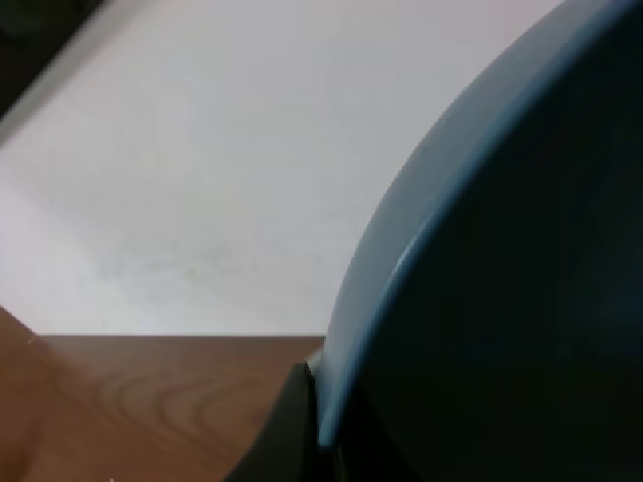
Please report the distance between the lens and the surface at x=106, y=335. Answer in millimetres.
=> 839 millimetres
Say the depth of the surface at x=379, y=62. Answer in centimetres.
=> 25 centimetres
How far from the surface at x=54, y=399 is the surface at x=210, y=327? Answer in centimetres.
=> 38 centimetres
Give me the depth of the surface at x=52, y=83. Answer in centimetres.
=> 39 centimetres
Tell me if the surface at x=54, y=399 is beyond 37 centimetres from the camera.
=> Yep
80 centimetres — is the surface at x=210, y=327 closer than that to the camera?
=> Yep
